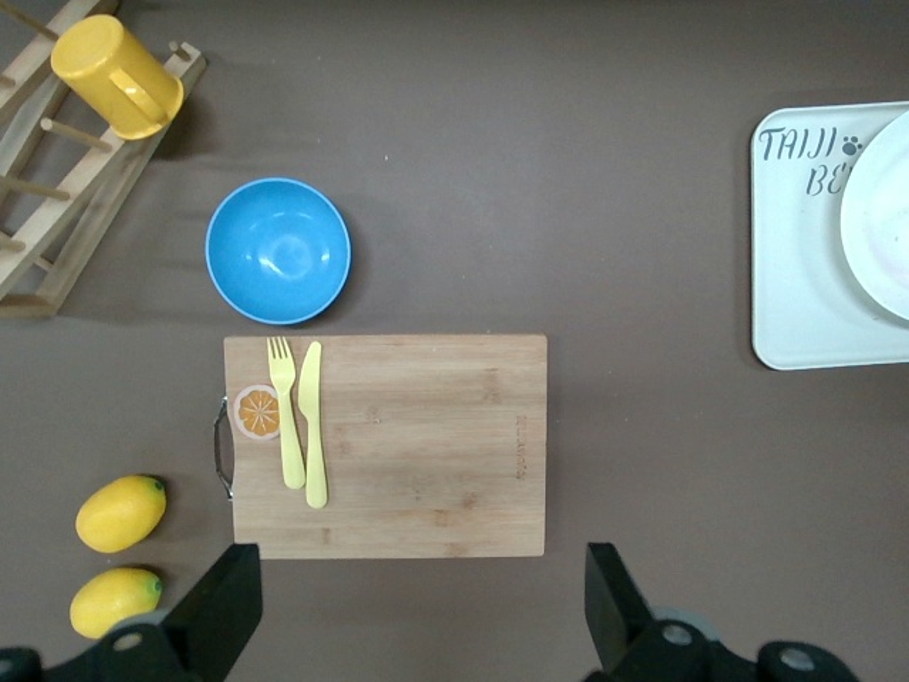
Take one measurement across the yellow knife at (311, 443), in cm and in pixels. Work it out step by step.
Actual size: about 16.6 cm
Opposite edges: (308, 349), (314, 508)
Size in pixels = sqrt((314 - 308)^2 + (508 - 349)^2) = 159 px
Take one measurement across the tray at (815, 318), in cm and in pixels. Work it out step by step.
Actual size: about 26.7 cm
Opposite edges: (830, 107), (830, 365)
Size in pixels = 365 - 107 = 258 px
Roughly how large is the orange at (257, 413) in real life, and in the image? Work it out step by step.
Actual size: about 5.6 cm
Opposite edges: (257, 385), (257, 439)
Size in pixels = 439 - 385 = 54 px
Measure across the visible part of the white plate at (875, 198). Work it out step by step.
Actual size: about 16.7 cm
Opposite edges: (874, 137), (874, 300)
Size in pixels = 300 - 137 = 163 px
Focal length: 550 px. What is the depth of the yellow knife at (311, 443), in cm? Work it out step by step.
Distance = focal length * actual size / size in pixels = 550 * 16.6 / 159 = 57.4 cm
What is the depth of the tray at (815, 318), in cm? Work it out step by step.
Distance = focal length * actual size / size in pixels = 550 * 26.7 / 258 = 56.9 cm
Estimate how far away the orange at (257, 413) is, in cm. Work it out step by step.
Distance = focal length * actual size / size in pixels = 550 * 5.6 / 54 = 57.0 cm
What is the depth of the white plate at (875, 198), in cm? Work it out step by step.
Distance = focal length * actual size / size in pixels = 550 * 16.7 / 163 = 56.3 cm
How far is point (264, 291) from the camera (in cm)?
54.2
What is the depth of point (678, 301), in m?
0.574
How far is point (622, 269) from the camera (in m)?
0.570
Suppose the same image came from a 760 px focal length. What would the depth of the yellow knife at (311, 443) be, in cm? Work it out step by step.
Distance = focal length * actual size / size in pixels = 760 * 16.6 / 159 = 79.3 cm
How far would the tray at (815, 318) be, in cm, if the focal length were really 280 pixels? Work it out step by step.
Distance = focal length * actual size / size in pixels = 280 * 26.7 / 258 = 29.0 cm
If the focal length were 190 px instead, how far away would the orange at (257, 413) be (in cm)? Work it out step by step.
Distance = focal length * actual size / size in pixels = 190 * 5.6 / 54 = 19.7 cm
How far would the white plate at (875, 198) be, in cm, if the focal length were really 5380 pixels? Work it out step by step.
Distance = focal length * actual size / size in pixels = 5380 * 16.7 / 163 = 551.2 cm
